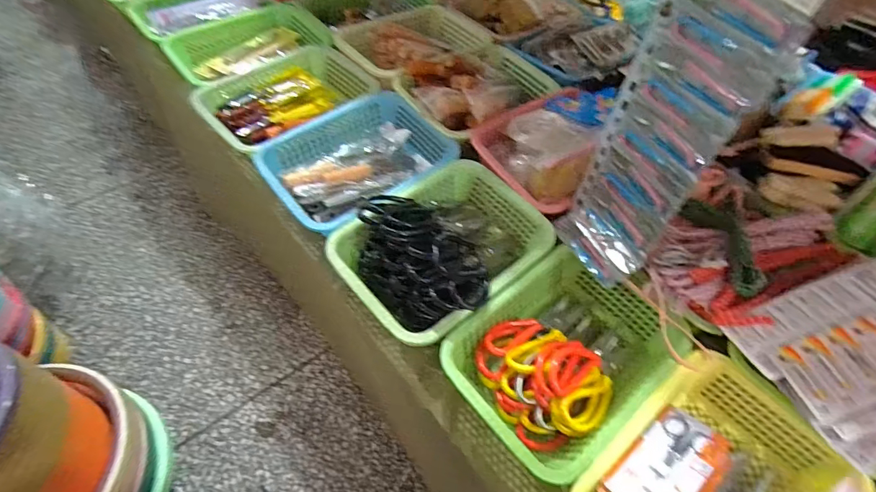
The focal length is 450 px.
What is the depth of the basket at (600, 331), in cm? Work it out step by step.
Opposite edges: (632, 291), (492, 432)
True size: about 27.3 cm
Apparent size = sqrt((632 - 492)^2 + (432 - 291)^2) = 199 px
Distance from the camera = focal length * true size / apparent size = 450 * 27.3 / 199 = 61.7 cm
